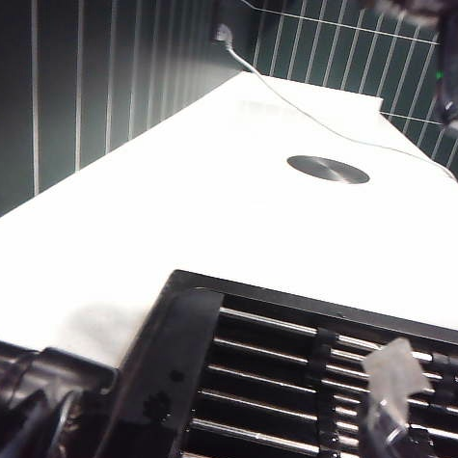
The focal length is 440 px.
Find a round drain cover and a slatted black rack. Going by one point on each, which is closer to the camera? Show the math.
Round drain cover: at (328, 169), depth ≈ 86.7 cm
Slatted black rack: at (221, 386), depth ≈ 37.9 cm
Comparison: 37.9 < 86.7
Answer: slatted black rack
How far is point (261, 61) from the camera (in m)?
1.82
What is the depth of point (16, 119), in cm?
32.4
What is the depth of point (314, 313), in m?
0.39
